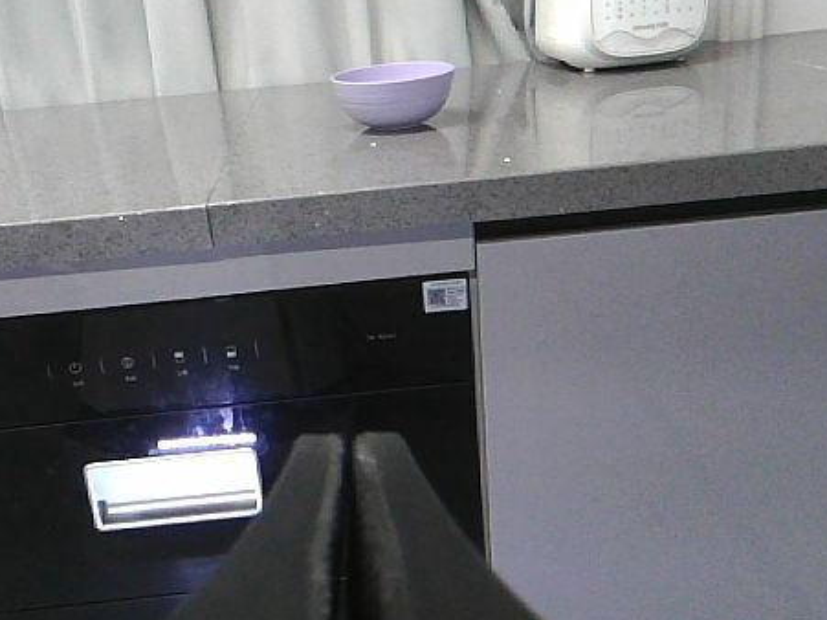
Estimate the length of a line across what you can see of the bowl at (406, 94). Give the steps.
Actual size ≈ 11.3 cm
Edges: (341, 102), (448, 90)
Apparent size = √((448 − 341)² + (102 − 90)²) = 108 px
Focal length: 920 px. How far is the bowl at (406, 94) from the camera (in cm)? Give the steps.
Distance = focal length × actual size / apparent size = 920 × 11.3 / 108 = 96.3 cm
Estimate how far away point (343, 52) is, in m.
1.387
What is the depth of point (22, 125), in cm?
125.2
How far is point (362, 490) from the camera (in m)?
0.103
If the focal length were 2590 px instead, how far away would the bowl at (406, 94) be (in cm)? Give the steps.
Distance = focal length × actual size / apparent size = 2590 × 11.3 / 108 = 271.0 cm
